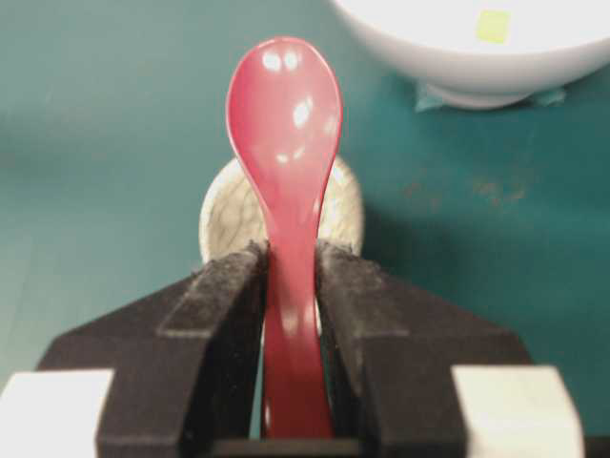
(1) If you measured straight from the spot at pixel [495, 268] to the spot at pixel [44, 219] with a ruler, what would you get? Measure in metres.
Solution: 0.19 m
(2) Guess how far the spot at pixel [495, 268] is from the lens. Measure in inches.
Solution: 9 in
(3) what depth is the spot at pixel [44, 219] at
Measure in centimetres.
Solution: 28 cm
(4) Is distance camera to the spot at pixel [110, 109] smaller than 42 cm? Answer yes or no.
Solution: yes
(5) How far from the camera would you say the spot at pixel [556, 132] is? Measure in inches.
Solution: 10 in
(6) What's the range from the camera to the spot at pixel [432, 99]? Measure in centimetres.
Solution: 28 cm
